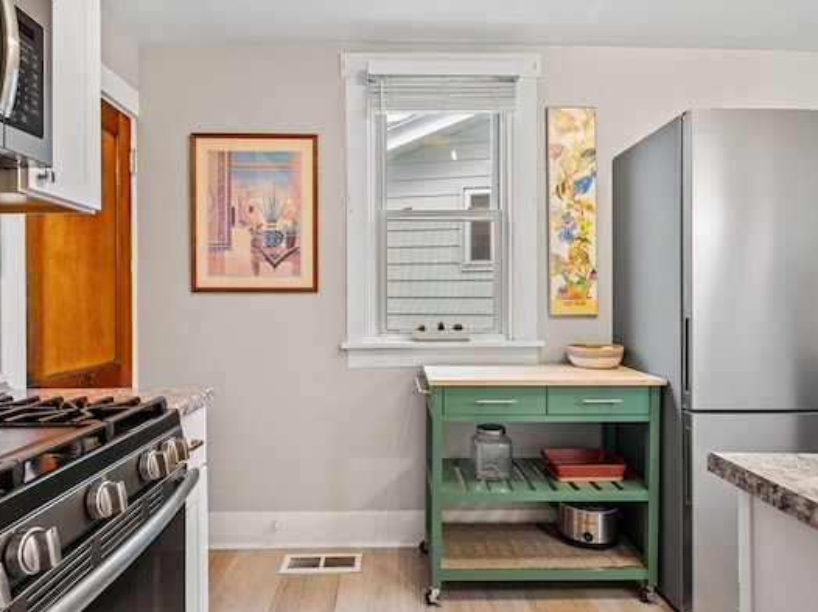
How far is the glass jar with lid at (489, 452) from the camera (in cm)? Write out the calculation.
Edge pixels: (491, 423), (491, 480)
True size: about 24.7 cm
Apparent size = 480 - 423 = 57 px
Focal length: about 600 px
Distance = focal length * true size / apparent size = 600 * 24.7 / 57 = 260.0 cm
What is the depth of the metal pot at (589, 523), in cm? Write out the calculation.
Edge pixels: (556, 525), (620, 525)
True size: about 27.7 cm
Apparent size = 620 - 556 = 64 px
Distance = focal length * true size / apparent size = 600 * 27.7 / 64 = 259.7 cm
